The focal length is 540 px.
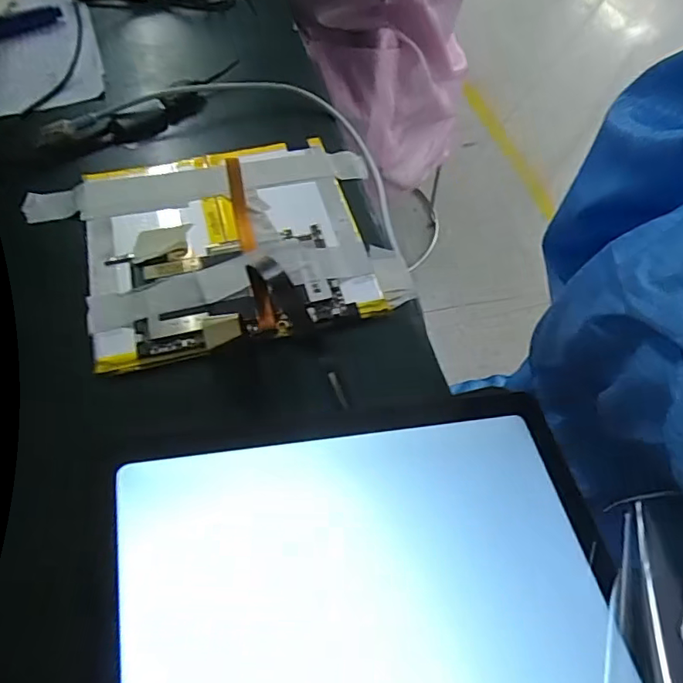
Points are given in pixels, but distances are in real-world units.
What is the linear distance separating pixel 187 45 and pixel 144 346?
0.798ft

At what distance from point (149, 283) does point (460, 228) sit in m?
1.120

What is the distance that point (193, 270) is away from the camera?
256mm

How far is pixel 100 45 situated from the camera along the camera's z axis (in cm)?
36.2

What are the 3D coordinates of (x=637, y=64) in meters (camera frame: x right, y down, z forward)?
(1.266, -1.186, 2.331)

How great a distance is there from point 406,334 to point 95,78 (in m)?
0.259

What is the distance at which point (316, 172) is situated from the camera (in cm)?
29.6

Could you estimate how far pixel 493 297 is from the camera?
117.4cm

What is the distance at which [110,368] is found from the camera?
229 millimetres

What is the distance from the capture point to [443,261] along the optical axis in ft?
4.071

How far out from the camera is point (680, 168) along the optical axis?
236mm

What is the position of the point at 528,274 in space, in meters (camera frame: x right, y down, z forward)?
(0.412, -0.148, 1.202)

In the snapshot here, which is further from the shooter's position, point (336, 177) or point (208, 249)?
point (336, 177)

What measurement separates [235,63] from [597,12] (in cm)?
241.1

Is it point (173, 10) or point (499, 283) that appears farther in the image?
point (499, 283)

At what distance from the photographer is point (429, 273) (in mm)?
1223

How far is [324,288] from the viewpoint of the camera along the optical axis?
9.89 inches

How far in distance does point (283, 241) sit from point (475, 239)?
107.0 cm

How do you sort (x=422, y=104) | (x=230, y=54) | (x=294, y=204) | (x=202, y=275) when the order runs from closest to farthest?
(x=202, y=275), (x=294, y=204), (x=230, y=54), (x=422, y=104)

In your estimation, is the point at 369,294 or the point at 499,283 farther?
the point at 499,283

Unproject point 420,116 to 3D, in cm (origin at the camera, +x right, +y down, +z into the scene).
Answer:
(11.7, -33.4, 80.7)

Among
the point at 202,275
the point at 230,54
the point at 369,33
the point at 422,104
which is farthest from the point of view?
the point at 422,104

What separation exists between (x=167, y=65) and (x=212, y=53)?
0.030 m
